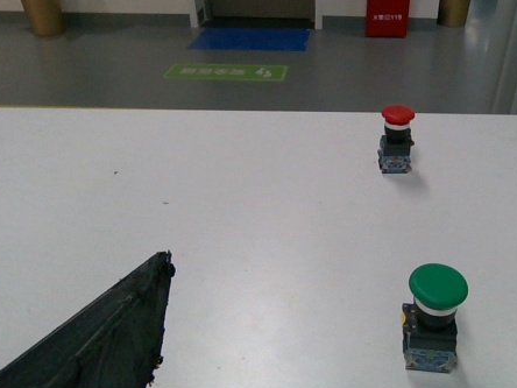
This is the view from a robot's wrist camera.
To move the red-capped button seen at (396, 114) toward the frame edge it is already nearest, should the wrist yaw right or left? Left.
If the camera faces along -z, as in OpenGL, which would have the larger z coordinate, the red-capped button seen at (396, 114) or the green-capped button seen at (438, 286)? The green-capped button.
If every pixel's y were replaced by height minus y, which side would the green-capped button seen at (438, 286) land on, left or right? Right.
